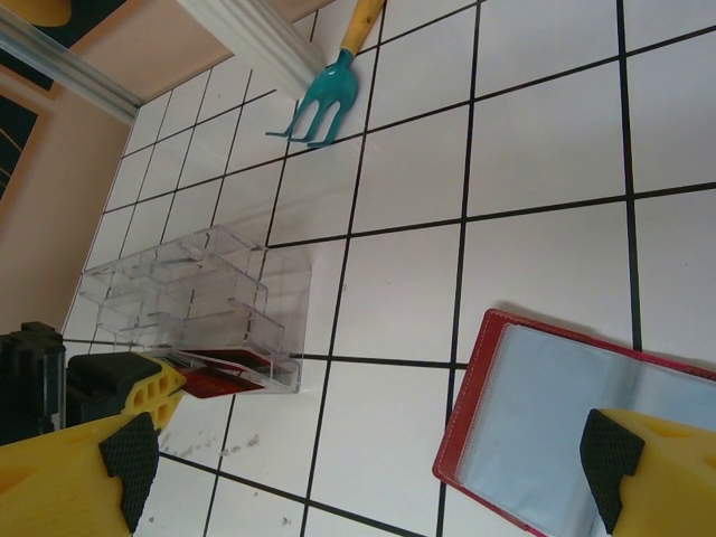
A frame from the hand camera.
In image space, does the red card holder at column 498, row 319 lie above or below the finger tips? above
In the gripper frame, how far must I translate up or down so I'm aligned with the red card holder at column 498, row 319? 69 mm down
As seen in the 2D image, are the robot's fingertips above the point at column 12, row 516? yes
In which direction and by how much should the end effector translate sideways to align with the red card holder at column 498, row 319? 81 mm right
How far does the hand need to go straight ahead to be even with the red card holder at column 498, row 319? 155 mm
